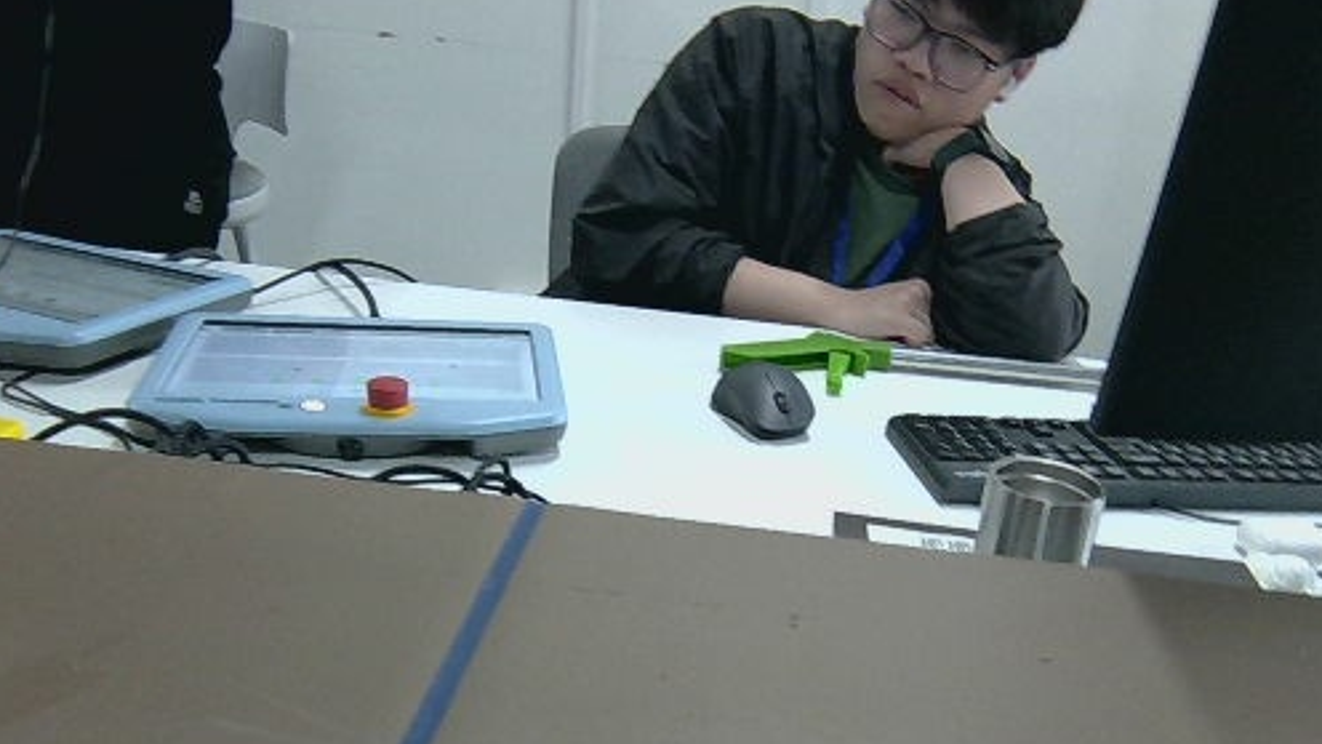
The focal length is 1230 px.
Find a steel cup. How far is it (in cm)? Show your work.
Position in the image: (1040, 513)
Edges: (981, 501), (1100, 518)
Apparent size = sqrt((1100 - 981)**2 + (518 - 501)**2) = 120 px
Actual size ~ 6.7 cm
Depth = focal length * actual size / apparent size = 1230 * 6.7 / 120 = 68.7 cm
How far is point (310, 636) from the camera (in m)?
0.48
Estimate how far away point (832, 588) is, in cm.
60.1
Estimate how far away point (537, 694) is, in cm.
47.8
